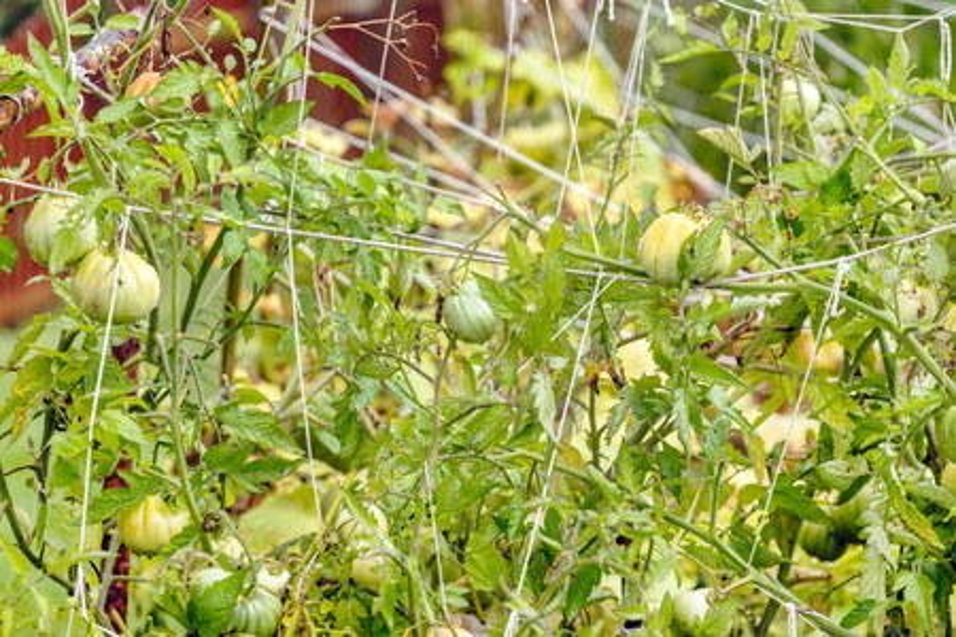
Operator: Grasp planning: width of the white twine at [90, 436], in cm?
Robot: 0.3 cm.
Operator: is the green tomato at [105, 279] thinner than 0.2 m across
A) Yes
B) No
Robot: A) Yes
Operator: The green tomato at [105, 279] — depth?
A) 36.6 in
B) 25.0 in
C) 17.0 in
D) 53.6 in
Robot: D) 53.6 in
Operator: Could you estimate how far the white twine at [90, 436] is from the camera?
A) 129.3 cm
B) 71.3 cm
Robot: A) 129.3 cm
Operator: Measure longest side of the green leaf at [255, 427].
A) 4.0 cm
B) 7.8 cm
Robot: B) 7.8 cm
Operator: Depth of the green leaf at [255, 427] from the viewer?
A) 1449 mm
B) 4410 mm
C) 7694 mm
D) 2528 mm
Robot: A) 1449 mm
